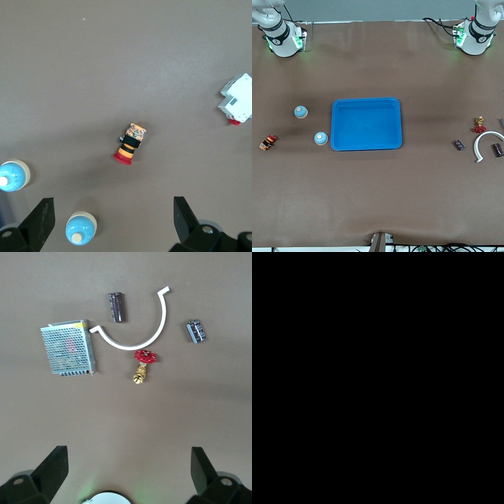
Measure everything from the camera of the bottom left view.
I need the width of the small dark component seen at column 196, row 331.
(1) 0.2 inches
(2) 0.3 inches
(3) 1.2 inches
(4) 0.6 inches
(3) 1.2 inches

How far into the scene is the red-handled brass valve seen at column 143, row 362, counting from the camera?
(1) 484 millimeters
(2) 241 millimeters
(1) 484 millimeters

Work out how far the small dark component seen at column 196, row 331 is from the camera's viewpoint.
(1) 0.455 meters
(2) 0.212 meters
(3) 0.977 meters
(1) 0.455 meters

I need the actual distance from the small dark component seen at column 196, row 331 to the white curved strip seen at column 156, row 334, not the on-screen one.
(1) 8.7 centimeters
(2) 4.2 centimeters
(1) 8.7 centimeters

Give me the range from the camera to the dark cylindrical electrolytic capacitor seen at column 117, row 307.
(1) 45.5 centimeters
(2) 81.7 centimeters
(1) 45.5 centimeters

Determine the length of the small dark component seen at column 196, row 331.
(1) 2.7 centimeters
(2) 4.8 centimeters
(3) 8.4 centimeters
(2) 4.8 centimeters

